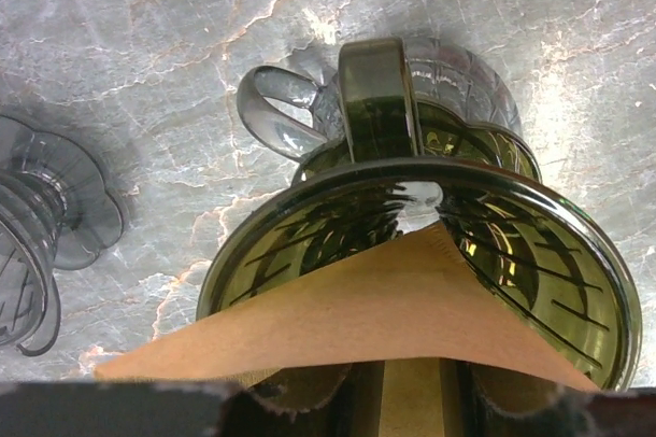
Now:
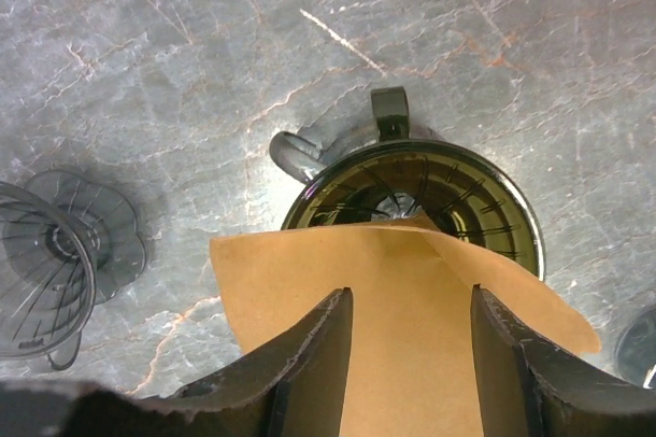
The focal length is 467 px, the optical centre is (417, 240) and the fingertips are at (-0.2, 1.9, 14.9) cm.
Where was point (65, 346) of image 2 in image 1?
[38, 328]
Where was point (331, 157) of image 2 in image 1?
[333, 97]
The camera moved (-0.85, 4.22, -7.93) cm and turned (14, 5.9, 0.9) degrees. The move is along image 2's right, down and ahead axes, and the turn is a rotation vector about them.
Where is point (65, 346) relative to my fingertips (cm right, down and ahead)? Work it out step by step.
Match in image 1: (38, 328)
Lens distortion: small
Corrected for the turn = (38, 328) rotated by (-14, -5.9, -0.9) degrees = (-87, 479)
Disparity in x = -87 - 65 = -152 px
Pixels from centre = -87 - 417 = -504 px
Depth = (focal length * move right - pixels from centre * move ahead) / disparity = (467 * (-0.85) - (-504) * (-7.93)) / (-152) = (-396.95 - 3996.72) / (-152) = -4393.67 / (-152) = 28.9 cm
Right of the camera: about -22.1 cm
Down from the camera: about 6.6 cm
Offset = (right, down, depth) - fingertips = (-22.1, 6.6, 28.9) - (-0.2, 1.9, 14.9) = (-21.9, 4.7, 14.0) cm
Between the fingers? no
